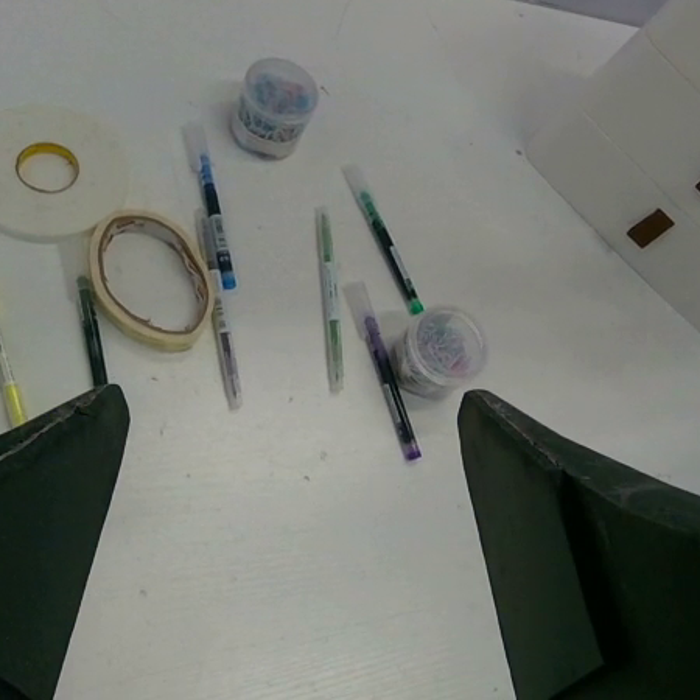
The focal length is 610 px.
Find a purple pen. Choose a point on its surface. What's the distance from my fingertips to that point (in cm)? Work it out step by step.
Where the fingertips would meet: pixel (289, 401), depth ~ 14.9 cm
Purple pen: pixel (357, 294), depth ~ 48.1 cm
Forward = object depth - fingertip depth = 48.1 - 14.9 = 33.2 cm
Right of the fingertips ~ 4.1 cm
Down from the fingertips ~ -4.6 cm
Distance = sqrt(forward**2 + right**2 + down**2) = sqrt(33.2**2 + 4.1**2 + (-4.6)**2) = 33.8 cm
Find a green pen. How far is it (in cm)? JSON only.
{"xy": [325, 240], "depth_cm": 48.7}
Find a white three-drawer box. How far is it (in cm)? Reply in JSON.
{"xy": [685, 154], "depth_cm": 50.2}
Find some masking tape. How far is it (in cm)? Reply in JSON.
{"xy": [128, 221], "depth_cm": 42.8}
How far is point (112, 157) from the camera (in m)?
0.45
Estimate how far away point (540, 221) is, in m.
0.58
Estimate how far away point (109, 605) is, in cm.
34.9
